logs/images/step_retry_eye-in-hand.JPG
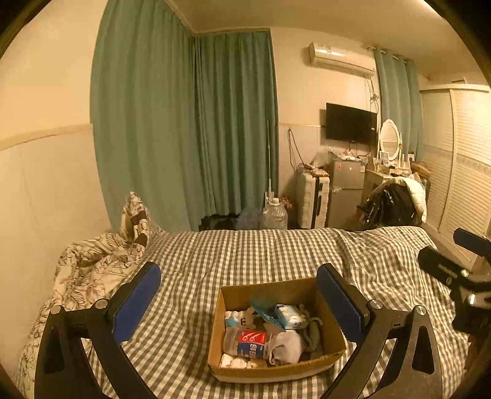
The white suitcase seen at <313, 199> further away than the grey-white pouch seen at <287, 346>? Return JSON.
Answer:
{"value": true}
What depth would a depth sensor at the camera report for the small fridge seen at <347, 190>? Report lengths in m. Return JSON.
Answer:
{"value_m": 1.76}
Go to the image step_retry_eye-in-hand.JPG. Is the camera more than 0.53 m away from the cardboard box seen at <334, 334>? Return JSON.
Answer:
{"value": false}
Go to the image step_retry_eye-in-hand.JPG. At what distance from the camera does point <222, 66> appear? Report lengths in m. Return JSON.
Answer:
{"value_m": 1.81}
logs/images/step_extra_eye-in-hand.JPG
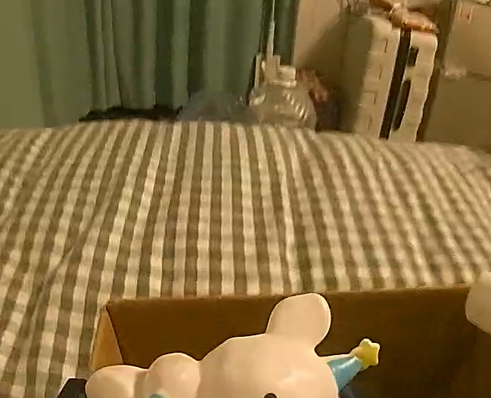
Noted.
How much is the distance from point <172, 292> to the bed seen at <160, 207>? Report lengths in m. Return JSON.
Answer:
{"value_m": 0.10}
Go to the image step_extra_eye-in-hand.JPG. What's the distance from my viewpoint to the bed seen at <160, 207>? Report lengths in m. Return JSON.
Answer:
{"value_m": 0.41}
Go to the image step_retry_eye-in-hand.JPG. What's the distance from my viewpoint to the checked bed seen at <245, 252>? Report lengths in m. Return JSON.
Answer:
{"value_m": 0.60}
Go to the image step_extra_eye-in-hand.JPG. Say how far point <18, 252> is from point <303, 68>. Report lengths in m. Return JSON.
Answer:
{"value_m": 1.92}
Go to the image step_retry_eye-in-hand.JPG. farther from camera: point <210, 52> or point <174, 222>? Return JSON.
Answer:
{"value": "point <210, 52>"}
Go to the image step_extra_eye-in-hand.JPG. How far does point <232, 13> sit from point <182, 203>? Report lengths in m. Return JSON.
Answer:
{"value_m": 1.82}
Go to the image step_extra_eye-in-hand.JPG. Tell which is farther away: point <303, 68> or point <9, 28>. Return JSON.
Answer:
{"value": "point <303, 68>"}
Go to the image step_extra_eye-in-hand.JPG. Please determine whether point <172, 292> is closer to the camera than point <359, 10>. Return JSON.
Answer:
{"value": true}
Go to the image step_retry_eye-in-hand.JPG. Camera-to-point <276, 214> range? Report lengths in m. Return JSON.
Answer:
{"value_m": 1.66}
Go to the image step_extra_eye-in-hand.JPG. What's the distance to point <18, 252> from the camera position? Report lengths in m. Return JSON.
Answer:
{"value_m": 0.36}
